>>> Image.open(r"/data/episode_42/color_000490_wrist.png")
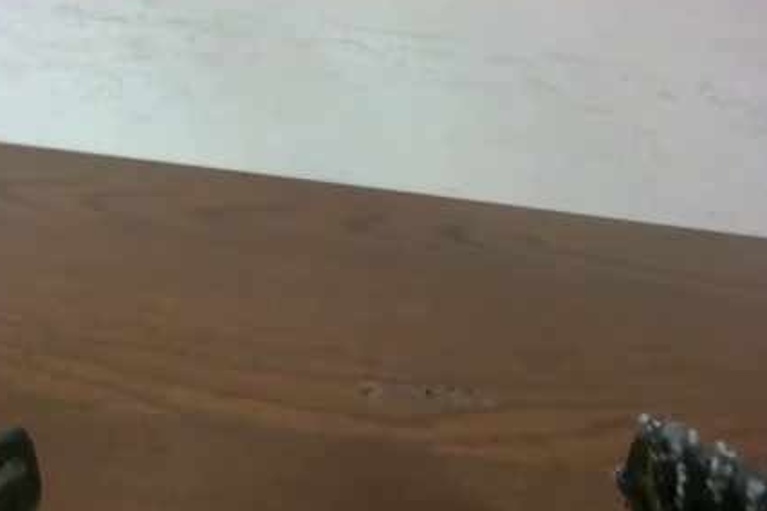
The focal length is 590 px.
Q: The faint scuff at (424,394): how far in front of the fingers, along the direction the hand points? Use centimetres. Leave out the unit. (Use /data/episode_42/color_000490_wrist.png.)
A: 22.3
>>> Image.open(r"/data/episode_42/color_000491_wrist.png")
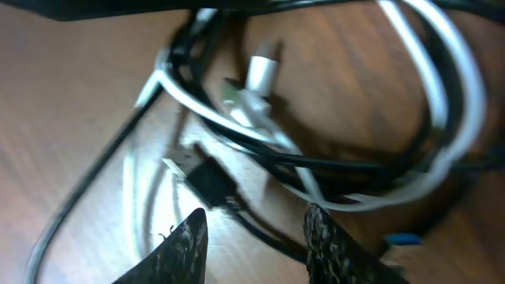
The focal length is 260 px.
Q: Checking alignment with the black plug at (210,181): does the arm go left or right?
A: left
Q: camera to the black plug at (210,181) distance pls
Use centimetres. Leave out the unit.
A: 12.1
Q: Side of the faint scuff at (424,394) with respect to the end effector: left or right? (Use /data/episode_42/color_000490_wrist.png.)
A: right
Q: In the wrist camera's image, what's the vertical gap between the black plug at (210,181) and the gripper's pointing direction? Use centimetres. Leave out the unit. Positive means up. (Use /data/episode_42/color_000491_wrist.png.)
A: 0.3
